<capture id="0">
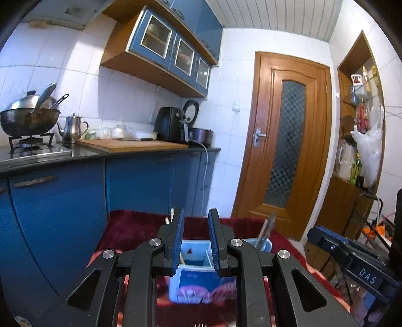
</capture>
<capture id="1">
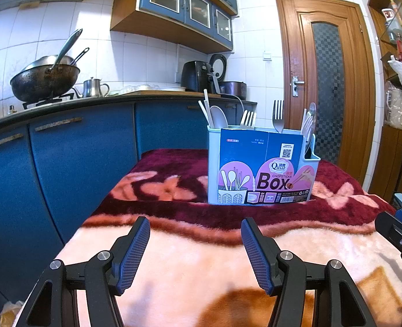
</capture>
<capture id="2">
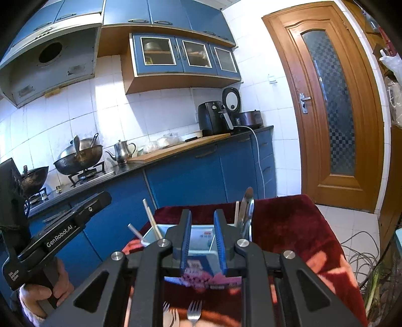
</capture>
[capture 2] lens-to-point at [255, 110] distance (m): 1.3
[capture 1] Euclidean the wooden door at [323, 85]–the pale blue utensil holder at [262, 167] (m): 1.4
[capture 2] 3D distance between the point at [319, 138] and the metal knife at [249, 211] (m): 1.3
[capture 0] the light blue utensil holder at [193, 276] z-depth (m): 0.2
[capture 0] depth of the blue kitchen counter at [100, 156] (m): 0.5
